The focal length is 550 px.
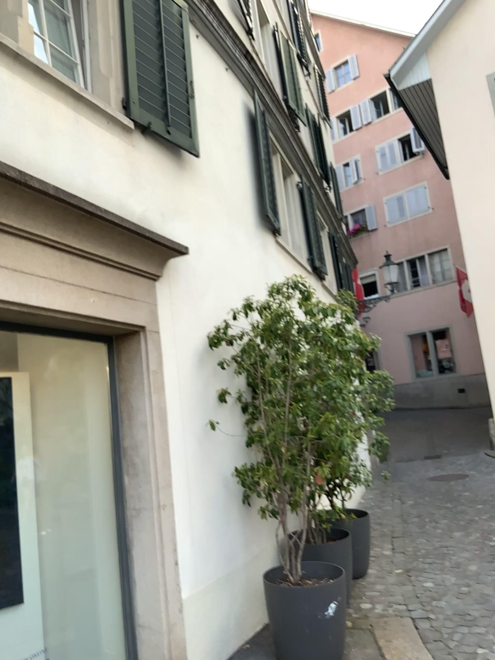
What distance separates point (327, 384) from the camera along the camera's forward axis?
3.83m

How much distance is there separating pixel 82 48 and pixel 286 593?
3801 millimetres

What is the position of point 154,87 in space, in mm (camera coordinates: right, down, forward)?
(-681, -1746, 4016)

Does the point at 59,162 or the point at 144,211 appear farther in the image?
the point at 144,211

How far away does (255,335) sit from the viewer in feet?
13.7

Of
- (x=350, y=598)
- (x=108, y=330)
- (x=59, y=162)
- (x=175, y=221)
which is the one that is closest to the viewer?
(x=59, y=162)

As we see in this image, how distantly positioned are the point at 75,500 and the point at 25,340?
1.15 m

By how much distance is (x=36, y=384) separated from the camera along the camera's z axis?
379cm

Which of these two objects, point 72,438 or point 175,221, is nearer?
point 72,438

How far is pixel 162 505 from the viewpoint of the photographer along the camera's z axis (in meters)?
3.35

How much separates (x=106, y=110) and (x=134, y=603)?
3.04m

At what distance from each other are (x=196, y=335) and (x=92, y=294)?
113cm

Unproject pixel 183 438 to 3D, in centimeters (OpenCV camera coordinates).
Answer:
(-43, 73, 365)

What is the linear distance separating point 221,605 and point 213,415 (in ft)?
4.22

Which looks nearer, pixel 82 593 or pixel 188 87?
pixel 82 593

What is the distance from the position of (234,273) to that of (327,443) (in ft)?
6.09

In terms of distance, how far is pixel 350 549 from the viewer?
14.5ft

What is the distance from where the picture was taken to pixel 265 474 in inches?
154

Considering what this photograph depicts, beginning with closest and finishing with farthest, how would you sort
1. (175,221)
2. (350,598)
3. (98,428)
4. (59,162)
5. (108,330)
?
(59,162) → (108,330) → (98,428) → (175,221) → (350,598)

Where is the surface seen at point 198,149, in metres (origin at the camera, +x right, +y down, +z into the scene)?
(-0.41, -1.47, 4.56)

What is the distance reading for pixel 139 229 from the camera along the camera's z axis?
3.39 m

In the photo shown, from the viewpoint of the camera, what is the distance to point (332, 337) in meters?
3.93

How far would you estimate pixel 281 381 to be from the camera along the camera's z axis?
393 centimetres
